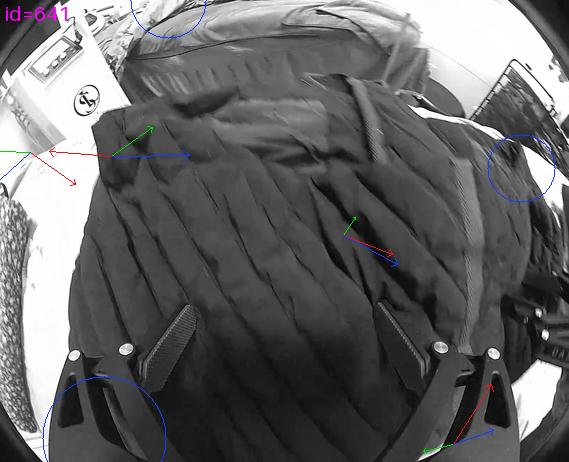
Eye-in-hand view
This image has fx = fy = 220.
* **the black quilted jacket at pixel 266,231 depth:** 11.8 cm.
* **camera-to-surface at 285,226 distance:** 12.0 cm.
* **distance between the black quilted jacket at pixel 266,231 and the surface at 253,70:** 87.9 cm.
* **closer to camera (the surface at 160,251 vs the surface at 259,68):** The surface at 160,251.
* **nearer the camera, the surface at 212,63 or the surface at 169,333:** The surface at 169,333.
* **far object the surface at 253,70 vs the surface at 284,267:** The surface at 253,70.
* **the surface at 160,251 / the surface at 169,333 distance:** 6.2 cm.
